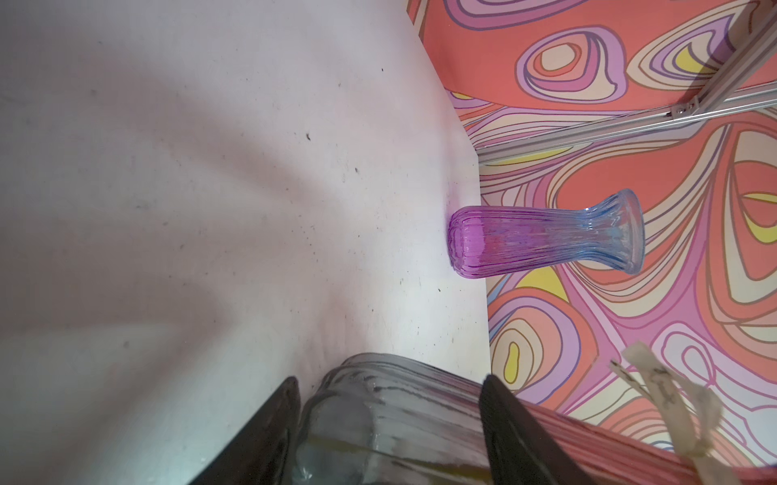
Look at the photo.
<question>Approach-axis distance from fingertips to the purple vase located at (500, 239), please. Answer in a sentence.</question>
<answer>The purple vase located at (500, 239) lies ahead of the gripper tips, along the gripper axis, by 0.279 m.</answer>
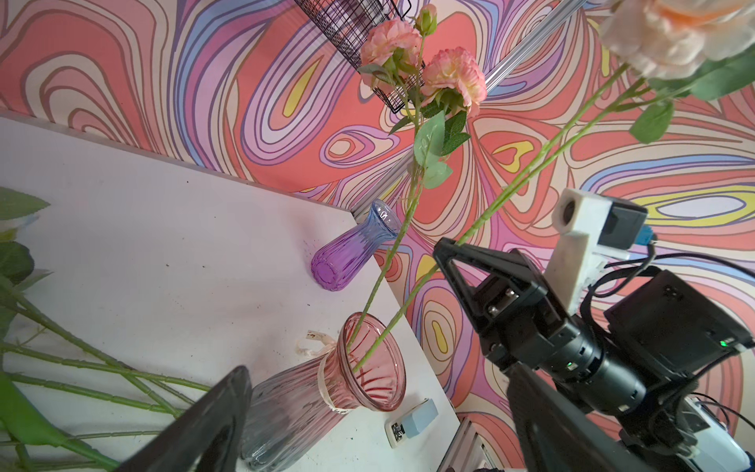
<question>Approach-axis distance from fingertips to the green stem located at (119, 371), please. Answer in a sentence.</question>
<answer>The green stem located at (119, 371) lies ahead of the gripper tips, along the gripper axis, by 0.138 m.</answer>
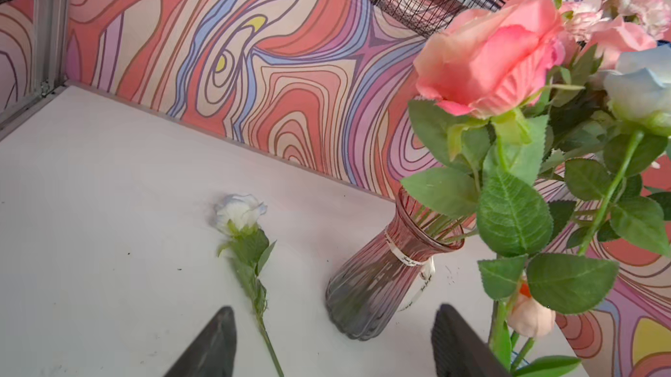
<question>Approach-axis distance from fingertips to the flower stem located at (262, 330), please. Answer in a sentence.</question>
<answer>The flower stem located at (262, 330) lies ahead of the gripper tips, along the gripper axis, by 0.215 m.</answer>
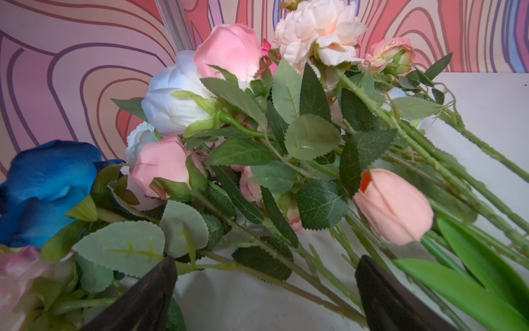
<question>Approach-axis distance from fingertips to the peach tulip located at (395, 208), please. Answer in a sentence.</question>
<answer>The peach tulip located at (395, 208) lies ahead of the gripper tips, along the gripper axis, by 0.018 m.</answer>
